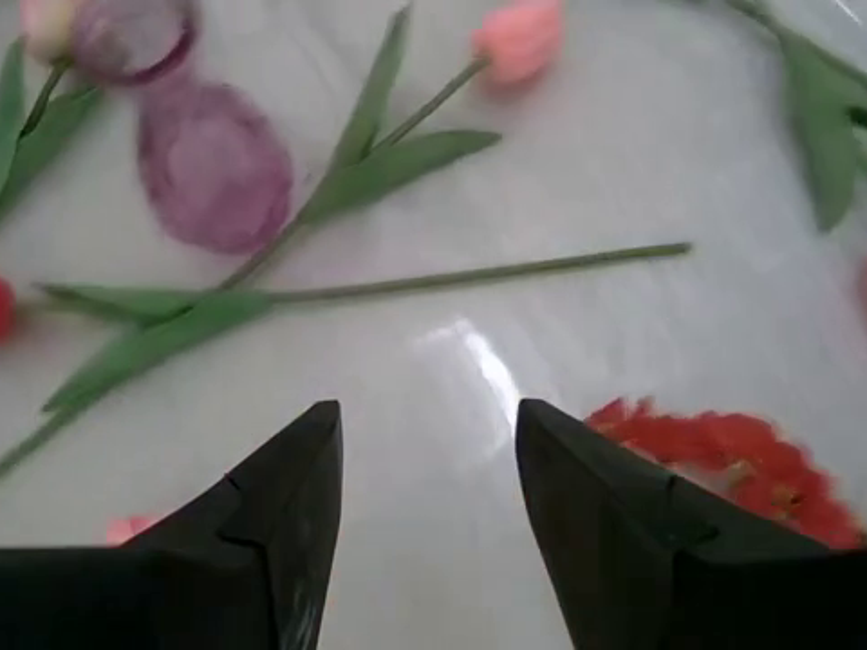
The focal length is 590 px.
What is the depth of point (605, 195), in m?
0.26
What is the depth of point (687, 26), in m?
0.29
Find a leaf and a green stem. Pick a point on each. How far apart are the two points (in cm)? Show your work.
Leaf: at (400, 163), depth: about 26.3 cm
Green stem: at (477, 65), depth: about 26.9 cm
Offset in the image plane: about 6.0 cm
Depth offset = 26.9 - 26.3 = 0.6 cm
Distance = sqrt(offset in the image plane^2 + depth offset^2) = sqrt(6.0^2 + 0.6^2) = 6.0 cm
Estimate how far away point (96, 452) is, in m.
0.24
